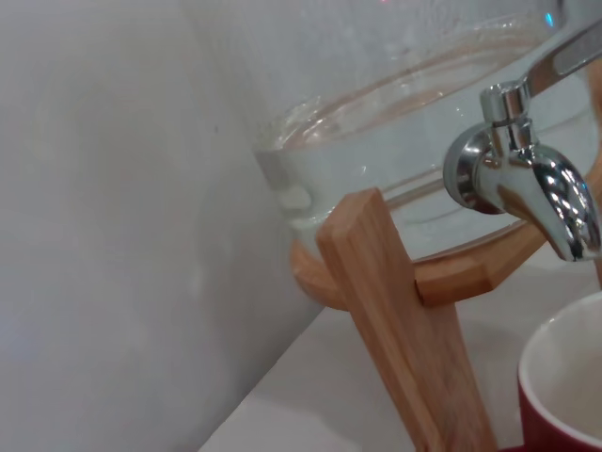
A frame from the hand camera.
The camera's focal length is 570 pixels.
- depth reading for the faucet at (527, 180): 179 millimeters
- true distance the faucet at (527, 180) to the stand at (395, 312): 64 millimeters
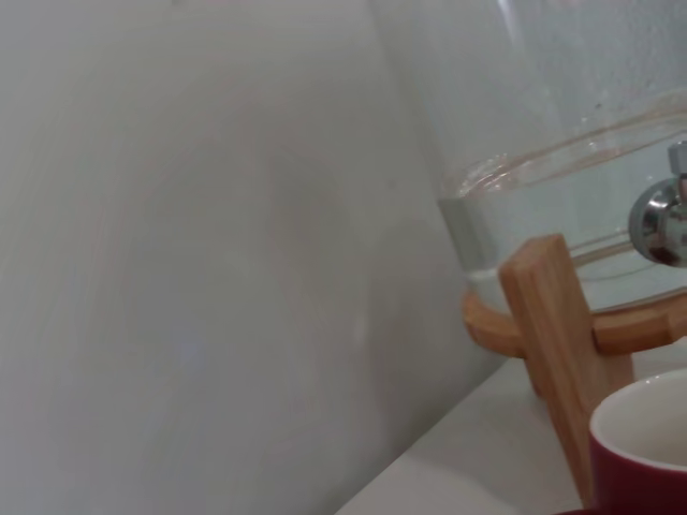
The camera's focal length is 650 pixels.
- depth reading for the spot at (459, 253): 322 millimeters
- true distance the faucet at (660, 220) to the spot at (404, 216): 237 millimeters
